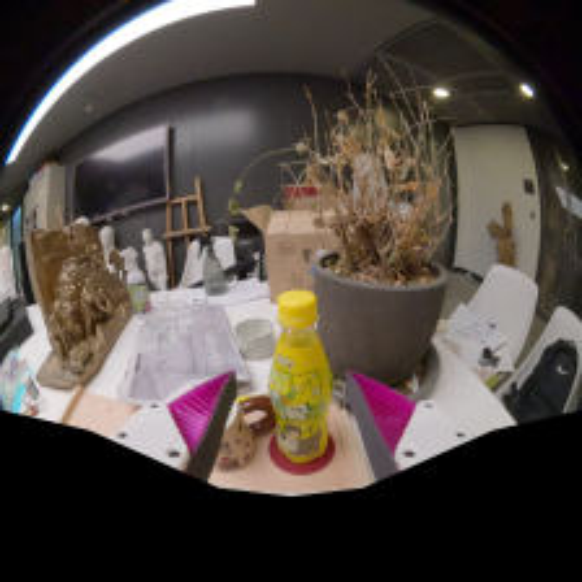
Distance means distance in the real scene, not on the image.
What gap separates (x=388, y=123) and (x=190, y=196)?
8.846 feet

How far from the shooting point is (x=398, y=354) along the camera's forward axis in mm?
287

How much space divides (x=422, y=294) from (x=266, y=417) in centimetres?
25.8

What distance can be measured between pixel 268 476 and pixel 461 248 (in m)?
4.265

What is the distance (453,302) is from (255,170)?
271.4cm

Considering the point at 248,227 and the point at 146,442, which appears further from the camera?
the point at 248,227

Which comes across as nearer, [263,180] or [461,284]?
[263,180]

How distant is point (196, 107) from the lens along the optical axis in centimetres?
167.9

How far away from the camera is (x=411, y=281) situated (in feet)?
0.997

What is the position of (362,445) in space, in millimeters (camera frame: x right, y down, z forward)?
(98, 214, 247)

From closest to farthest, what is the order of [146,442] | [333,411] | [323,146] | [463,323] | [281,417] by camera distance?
1. [146,442]
2. [281,417]
3. [333,411]
4. [463,323]
5. [323,146]

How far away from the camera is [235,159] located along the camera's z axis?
201.0cm

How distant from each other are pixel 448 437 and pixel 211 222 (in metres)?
2.431

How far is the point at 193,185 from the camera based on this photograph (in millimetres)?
2020

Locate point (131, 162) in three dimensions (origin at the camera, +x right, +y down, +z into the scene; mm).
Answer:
(-1724, -1377, 1659)

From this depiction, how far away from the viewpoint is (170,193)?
6.380 ft

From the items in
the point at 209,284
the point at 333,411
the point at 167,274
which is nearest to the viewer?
the point at 333,411

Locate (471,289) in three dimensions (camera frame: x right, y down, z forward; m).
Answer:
(2.619, -0.010, 2.520)

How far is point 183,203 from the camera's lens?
2.011 metres

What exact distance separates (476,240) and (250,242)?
11.505 feet

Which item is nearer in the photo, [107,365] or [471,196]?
[107,365]

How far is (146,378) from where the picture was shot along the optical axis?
367mm

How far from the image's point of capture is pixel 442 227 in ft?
9.706
